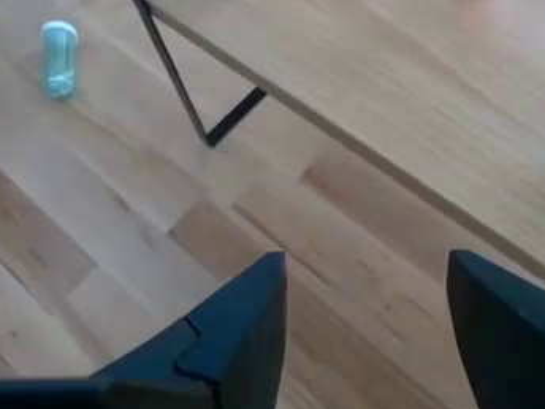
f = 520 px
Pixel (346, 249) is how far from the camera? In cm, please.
roughly 35.0 cm

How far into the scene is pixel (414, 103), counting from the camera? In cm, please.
roughly 22.0 cm

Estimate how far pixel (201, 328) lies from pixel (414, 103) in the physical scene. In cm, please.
roughly 17.5 cm

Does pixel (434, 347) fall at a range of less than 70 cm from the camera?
yes

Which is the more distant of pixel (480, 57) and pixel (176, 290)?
pixel (176, 290)

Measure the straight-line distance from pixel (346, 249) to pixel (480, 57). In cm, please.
roughly 16.4 cm

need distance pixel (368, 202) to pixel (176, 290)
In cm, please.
roughly 14.4 cm

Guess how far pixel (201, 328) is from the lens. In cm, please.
roughly 7.3 cm

